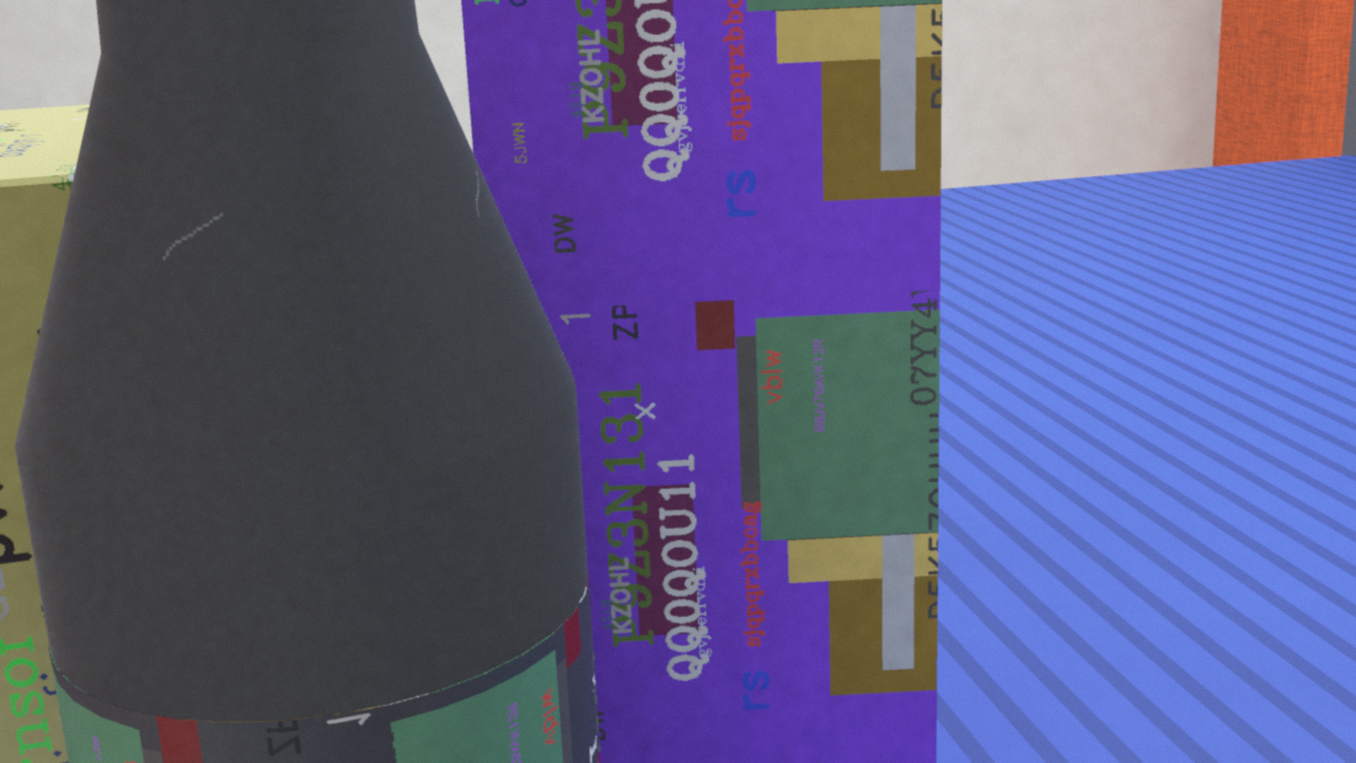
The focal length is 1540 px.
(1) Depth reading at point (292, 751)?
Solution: roughly 14.9 cm
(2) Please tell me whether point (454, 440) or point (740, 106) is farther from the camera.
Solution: point (740, 106)
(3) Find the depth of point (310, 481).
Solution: roughly 14.3 cm
